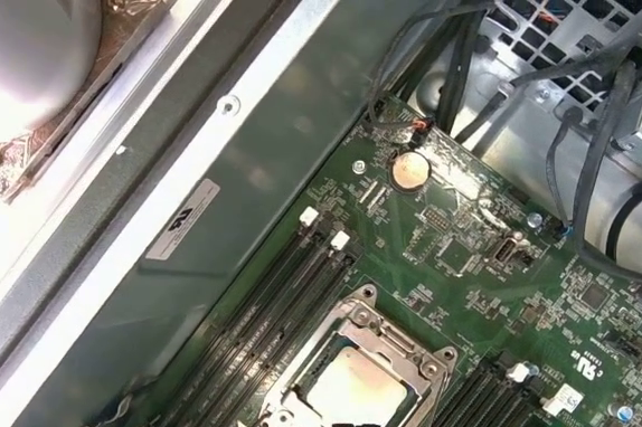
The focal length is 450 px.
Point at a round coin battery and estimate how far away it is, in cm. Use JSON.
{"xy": [409, 170], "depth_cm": 23.9}
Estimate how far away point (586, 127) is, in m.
0.26
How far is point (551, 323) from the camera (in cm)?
24.2
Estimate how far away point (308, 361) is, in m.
0.24
